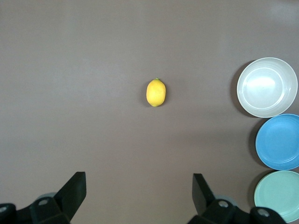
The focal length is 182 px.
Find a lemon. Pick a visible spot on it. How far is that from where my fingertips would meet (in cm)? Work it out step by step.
Where the fingertips would meet: pixel (139, 182), depth: about 16.4 cm
Lemon: pixel (156, 92), depth: about 56.9 cm
Forward = object depth - fingertip depth = 56.9 - 16.4 = 40.5 cm
Right of the fingertips: about 2.7 cm
Down from the fingertips: about -12.9 cm
Straight-line distance = sqrt(forward^2 + right^2 + down^2) = sqrt(40.5^2 + 2.7^2 + (-12.9)^2) = 42.6 cm
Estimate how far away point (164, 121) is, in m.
0.634
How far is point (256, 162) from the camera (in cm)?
64.3
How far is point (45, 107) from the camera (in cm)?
63.7
